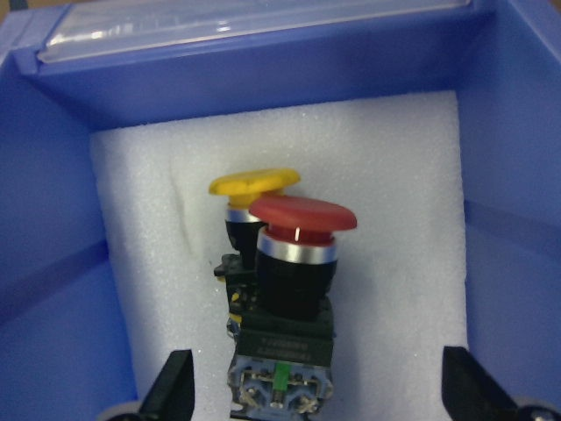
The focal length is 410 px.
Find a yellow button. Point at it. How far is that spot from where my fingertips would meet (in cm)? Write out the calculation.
Where the fingertips would meet: pixel (314, 357), depth ~ 16.0 cm
Yellow button: pixel (244, 188), depth ~ 15.8 cm
Ahead = object depth - fingertip depth = 15.8 - 16.0 = -0.2 cm
Right of the fingertips ~ -2.8 cm
Down from the fingertips ~ -6.7 cm
Distance = sqrt(ahead**2 + right**2 + down**2) = sqrt((-0.2)**2 + (-2.8)**2 + (-6.7)**2) = 7.3 cm
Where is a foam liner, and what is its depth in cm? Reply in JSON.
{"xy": [380, 157], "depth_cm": 18.8}
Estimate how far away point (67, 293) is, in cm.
16.7
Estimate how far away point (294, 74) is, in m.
0.166
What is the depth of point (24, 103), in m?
0.151
